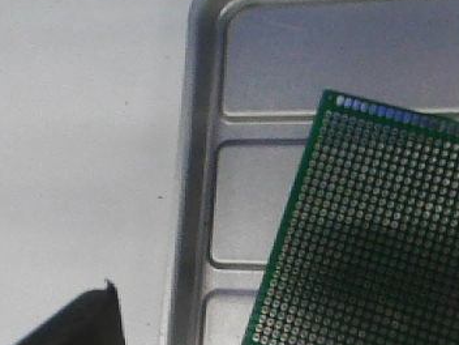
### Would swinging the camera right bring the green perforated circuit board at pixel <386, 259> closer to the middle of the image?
Yes.

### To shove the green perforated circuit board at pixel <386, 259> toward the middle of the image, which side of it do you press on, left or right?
Right.

